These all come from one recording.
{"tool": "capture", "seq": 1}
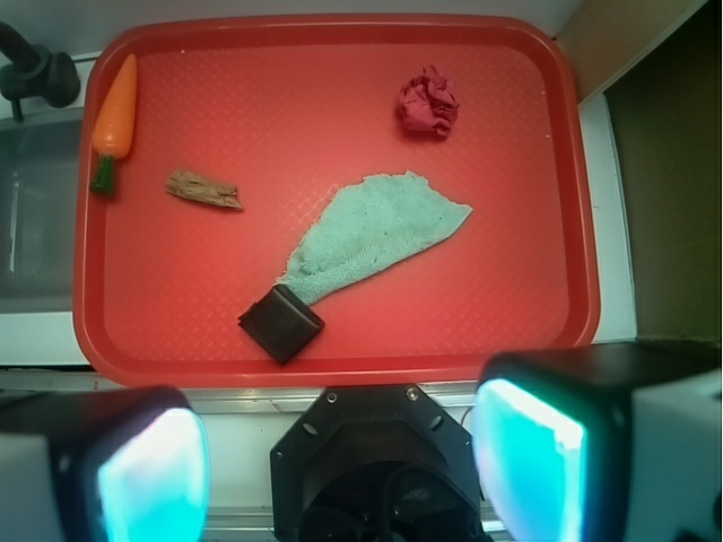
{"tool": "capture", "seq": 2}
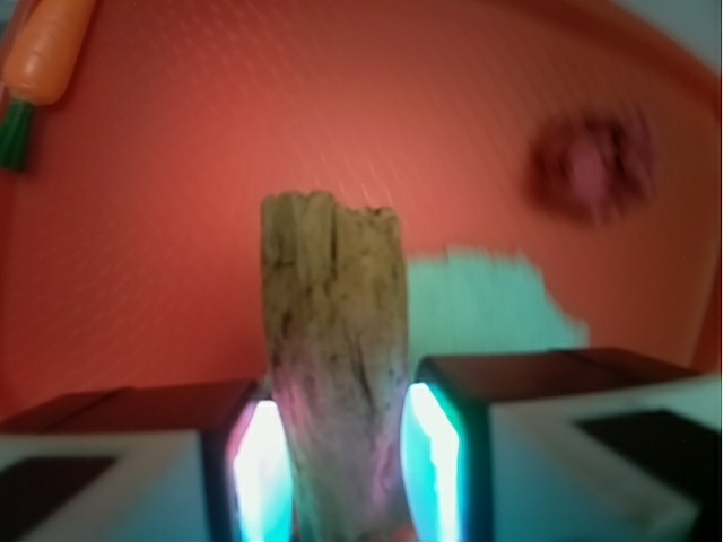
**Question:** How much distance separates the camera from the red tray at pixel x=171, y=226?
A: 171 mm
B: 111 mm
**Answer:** A

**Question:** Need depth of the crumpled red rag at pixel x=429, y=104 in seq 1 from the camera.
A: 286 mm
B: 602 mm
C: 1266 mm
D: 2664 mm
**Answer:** A

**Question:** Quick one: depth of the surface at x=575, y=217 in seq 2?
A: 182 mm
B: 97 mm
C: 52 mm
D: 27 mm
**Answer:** A

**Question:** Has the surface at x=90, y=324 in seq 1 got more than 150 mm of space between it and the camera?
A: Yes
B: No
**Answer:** A

